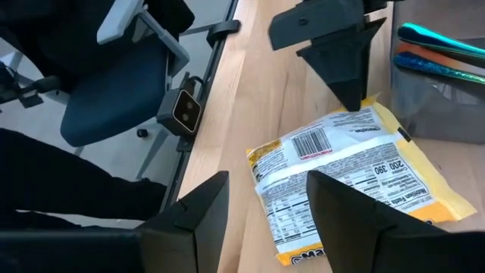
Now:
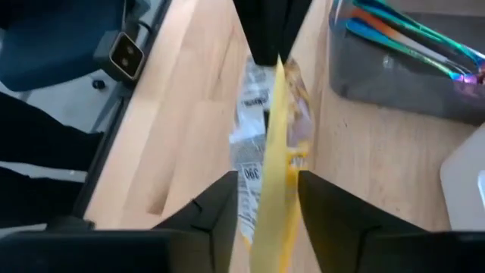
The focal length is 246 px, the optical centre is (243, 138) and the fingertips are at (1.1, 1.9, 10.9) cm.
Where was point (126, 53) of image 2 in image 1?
[186, 108]
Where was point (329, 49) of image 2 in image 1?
[390, 88]
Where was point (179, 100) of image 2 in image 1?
[240, 150]
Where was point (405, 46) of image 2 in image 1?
[475, 76]
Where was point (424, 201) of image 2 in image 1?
out of view
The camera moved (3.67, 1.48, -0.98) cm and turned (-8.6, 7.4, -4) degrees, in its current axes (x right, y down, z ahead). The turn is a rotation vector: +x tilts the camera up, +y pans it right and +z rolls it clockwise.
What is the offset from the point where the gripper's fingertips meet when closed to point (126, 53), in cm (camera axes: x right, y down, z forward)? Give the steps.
In image 1: (186, 108)
Lens distortion: small
Corrected for the turn = (186, 108) rotated by (8.6, -7.4, 4) degrees = (153, 62)
Shift in x = 153 - 126 = 27 px
Pixels from centre = 153 - 243 = -90 px
Depth = (focal length · move right - pixels from centre · move ahead) / shift = (246 · 3.67 - (-90) · (-0.98)) / 27 = (902.82 - 88.2) / 27 = 814.62 / 27 = 30.2 cm
Right of the camera ≈ -14.6 cm
Down from the camera ≈ -10.5 cm
Offset = (right, down, depth) - fingertips = (-14.6, -10.5, 30.2) - (1.1, 1.9, 10.9) = (-15.7, -12.4, 19.3) cm
If I closed now, would that point be between the fingertips? no
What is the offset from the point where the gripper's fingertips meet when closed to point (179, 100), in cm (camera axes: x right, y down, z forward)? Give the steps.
In image 1: (240, 150)
Lens distortion: small
Corrected for the turn = (240, 150) rotated by (8.6, -7.4, 4) degrees = (208, 112)
Shift in x = 208 - 179 = 29 px
Pixels from centre = 208 - 243 = -35 px
Depth = (focal length · move right - pixels from centre · move ahead) / shift = (246 · 3.67 - (-35) · (-0.98)) / 29 = (902.82 - 34.3) / 29 = 868.52 / 29 = 29.9 cm
Right of the camera = (x - centre x) · depth / focal length = (179 - 243) · 29.9 / 246 = -7.8 cm
Down from the camera = (y - centre y) · depth / focal length = (100 - 138) · 29.9 / 246 = -4.6 cm
Offset = (right, down, depth) - fingertips = (-7.8, -4.6, 29.9) - (1.1, 1.9, 10.9) = (-8.9, -6.5, 19.0) cm
If I closed now, would that point be between the fingertips? no
